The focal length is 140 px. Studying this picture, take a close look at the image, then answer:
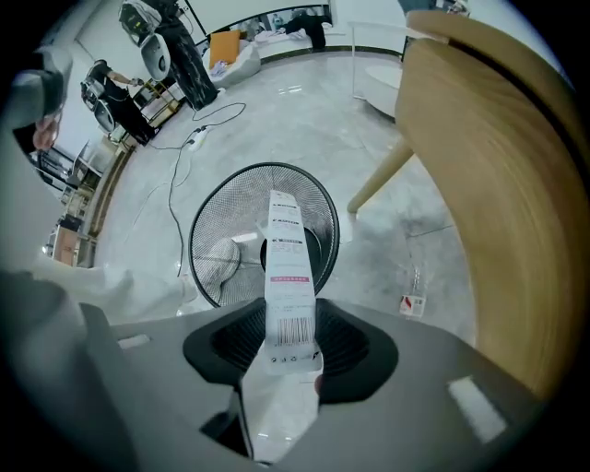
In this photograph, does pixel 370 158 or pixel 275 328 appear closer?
pixel 275 328

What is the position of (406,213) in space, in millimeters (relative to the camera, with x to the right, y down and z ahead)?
(378, -65, 390)

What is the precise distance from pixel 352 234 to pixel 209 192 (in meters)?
0.640

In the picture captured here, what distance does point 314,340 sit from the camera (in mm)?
94

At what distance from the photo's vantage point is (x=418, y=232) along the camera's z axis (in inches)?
14.33

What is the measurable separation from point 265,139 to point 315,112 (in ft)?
1.072

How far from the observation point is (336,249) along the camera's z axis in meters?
0.160

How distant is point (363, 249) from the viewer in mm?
393

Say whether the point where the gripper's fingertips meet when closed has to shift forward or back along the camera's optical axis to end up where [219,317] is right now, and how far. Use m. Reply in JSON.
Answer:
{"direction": "back", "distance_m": 0.042}

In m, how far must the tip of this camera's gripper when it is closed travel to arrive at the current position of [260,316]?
0.024

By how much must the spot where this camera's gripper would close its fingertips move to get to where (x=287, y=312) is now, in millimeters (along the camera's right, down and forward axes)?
(3, 9, -6)

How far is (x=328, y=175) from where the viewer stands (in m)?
0.485

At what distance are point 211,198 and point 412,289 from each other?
0.560m

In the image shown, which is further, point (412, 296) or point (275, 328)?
point (412, 296)

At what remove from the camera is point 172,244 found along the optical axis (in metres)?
0.569

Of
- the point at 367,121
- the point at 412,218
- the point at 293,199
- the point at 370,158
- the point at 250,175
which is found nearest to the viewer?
the point at 293,199

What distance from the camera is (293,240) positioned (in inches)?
5.22

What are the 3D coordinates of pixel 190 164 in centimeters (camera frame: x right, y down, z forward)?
(-64.5, -43.3, 71.7)

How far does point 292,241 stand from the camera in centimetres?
13.2

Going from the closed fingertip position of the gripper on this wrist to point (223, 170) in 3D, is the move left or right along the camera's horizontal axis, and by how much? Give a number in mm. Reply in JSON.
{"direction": "left", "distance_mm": 334}

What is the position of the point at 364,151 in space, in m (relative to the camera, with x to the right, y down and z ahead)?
(0.293, -0.331, 0.486)

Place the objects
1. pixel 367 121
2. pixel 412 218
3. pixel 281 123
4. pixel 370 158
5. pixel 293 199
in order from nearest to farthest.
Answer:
pixel 293 199
pixel 412 218
pixel 370 158
pixel 367 121
pixel 281 123

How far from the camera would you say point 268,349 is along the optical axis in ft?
0.280

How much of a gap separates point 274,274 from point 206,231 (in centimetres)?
19.0

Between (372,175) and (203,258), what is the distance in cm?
38.2

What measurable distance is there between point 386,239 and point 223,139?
3.205 ft

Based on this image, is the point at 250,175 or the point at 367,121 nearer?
the point at 250,175
